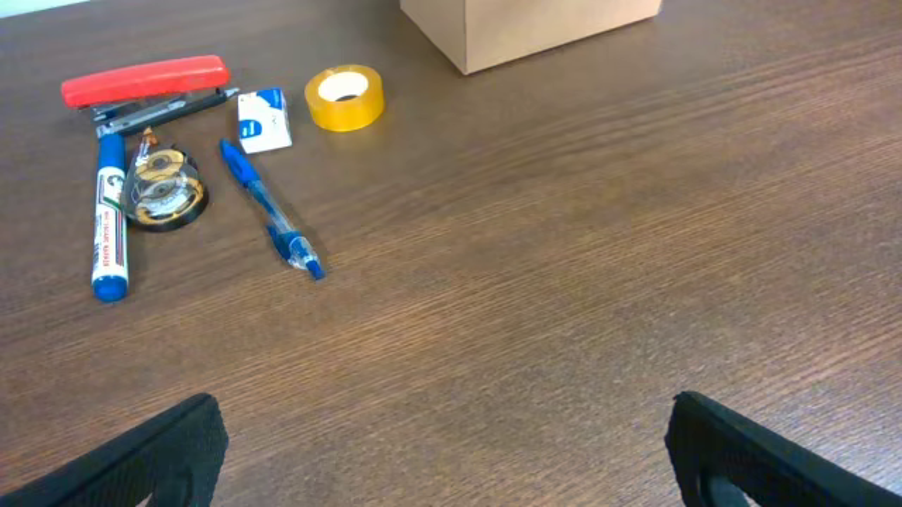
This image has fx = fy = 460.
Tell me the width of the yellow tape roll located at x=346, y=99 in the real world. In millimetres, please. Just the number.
52
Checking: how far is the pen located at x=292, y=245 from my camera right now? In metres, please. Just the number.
0.254
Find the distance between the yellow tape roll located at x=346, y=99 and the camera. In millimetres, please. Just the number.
321
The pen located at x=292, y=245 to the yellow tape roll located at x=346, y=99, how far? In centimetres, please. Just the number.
12.5
